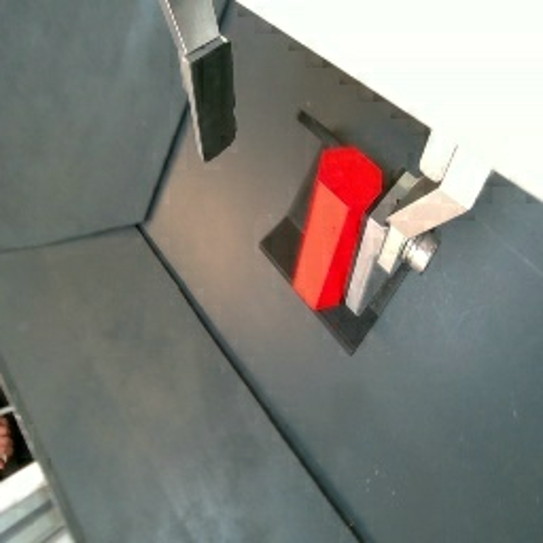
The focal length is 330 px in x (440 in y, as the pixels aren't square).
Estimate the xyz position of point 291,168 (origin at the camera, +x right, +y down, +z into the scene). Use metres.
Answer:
(0.027, -0.081, 0.346)

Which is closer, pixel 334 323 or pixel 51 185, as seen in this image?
pixel 334 323

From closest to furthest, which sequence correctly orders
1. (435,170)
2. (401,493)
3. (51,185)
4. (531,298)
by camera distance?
(435,170), (531,298), (401,493), (51,185)

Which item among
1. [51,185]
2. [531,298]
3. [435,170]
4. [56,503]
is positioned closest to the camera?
[435,170]

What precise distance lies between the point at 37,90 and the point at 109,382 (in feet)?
0.877

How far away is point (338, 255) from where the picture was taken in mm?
254

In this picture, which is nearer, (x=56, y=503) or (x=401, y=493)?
(x=401, y=493)

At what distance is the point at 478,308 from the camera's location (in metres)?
0.274

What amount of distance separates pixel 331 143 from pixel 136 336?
0.289 m

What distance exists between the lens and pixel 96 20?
1.167ft

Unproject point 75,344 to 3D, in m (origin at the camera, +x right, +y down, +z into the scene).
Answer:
(-0.232, 0.067, 0.401)

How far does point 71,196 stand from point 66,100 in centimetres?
9.1

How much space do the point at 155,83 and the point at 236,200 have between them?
5.55 inches

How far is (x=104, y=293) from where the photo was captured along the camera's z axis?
42.6 cm

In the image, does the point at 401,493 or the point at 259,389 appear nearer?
the point at 401,493

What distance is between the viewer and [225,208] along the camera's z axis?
39.2 centimetres

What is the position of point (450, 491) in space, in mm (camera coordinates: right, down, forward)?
(167, 148, 295)

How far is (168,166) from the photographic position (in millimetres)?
431

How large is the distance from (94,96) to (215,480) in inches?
13.99

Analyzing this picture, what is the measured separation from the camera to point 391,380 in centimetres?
31.3

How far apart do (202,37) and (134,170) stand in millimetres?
322

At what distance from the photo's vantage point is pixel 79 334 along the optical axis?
40.6cm

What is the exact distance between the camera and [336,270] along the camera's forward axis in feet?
0.873
